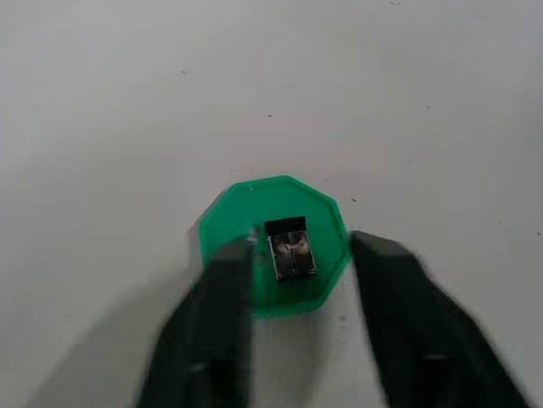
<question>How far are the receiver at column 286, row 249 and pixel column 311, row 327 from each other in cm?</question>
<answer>2.4cm</answer>
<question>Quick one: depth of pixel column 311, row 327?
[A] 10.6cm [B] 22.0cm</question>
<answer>A</answer>
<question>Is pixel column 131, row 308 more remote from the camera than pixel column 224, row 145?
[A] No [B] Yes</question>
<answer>A</answer>
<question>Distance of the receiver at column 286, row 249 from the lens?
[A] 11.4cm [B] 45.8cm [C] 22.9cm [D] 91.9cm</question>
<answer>A</answer>
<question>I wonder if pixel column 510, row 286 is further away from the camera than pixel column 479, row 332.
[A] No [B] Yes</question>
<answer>B</answer>
